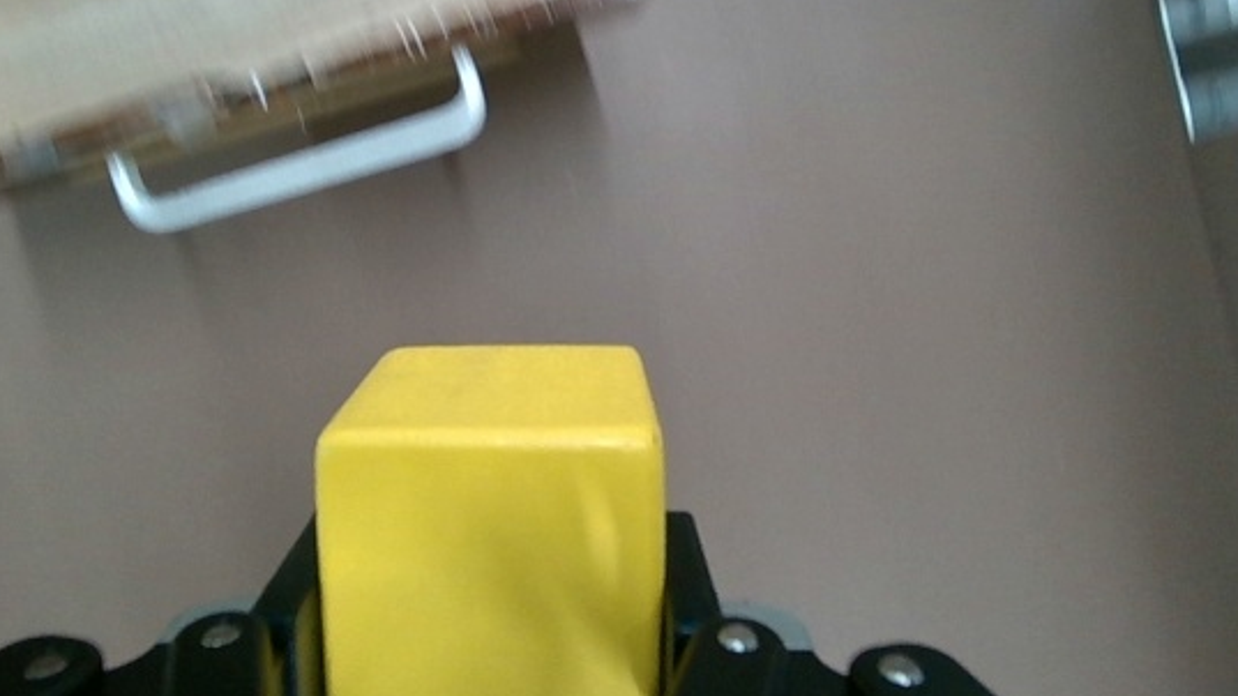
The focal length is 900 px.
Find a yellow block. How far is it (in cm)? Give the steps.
Location: (487, 475)
Opposite edges: (319, 549), (663, 545)
Span in the image = √((663 − 319)² + (549 − 545)²) = 344 px
Physical span ≈ 5.1 cm
Depth = focal length × physical span / span in the image = 900 × 5.1 / 344 = 13.3 cm
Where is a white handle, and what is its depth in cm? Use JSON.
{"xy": [436, 130], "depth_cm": 39.2}
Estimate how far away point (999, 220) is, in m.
0.54
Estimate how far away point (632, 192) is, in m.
0.54
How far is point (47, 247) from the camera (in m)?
0.54
